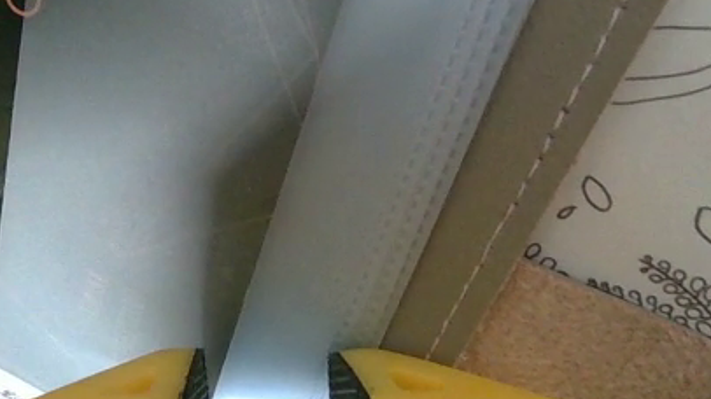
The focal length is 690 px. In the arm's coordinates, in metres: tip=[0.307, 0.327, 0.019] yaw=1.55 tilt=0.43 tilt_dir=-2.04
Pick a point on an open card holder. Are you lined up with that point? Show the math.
Open card holder: at (587, 32)
Going straight down, the gripper lands at: (276, 377)
Gap right in the image ~ 0.034 m
Gap up in the image ~ 0.048 m
Image right, in the arm's axes = (cos(yaw), sin(yaw)) = (cos(1.55), sin(1.55)) = (0.021, 1.000)
Image up, in the arm's axes = (-sin(yaw), cos(yaw)) = (-1.000, 0.021)
Move = gap right * image right + gap up * image up = 0.034 * (0.021, 1.000) + 0.048 * (-1.000, 0.021) = (-0.047, 0.035) m
New position = tip + move = (0.307, 0.327) + (-0.047, 0.035) = (0.260, 0.362) m
Length of the move = sqrt((-0.047)**2 + 0.035**2) = 0.059 m
Lined up (within 0.02 m)? 0.059 >= 0.02, so no
